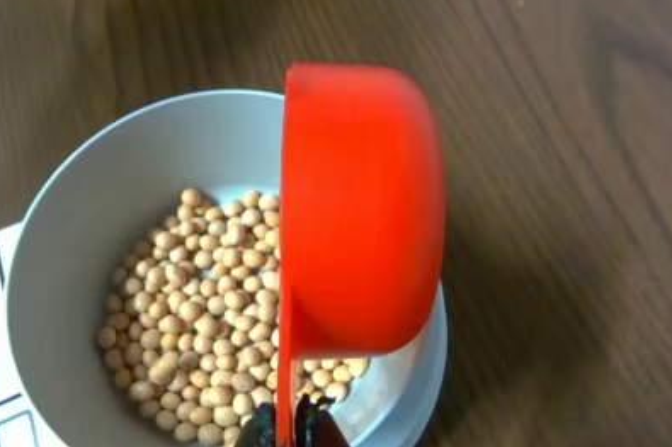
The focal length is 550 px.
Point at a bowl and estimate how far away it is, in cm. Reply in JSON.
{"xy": [201, 140], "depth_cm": 18.7}
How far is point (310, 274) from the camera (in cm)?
9.6
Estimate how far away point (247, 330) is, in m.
0.18
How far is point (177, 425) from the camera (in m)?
0.17
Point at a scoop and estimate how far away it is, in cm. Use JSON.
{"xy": [364, 179], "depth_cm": 9.7}
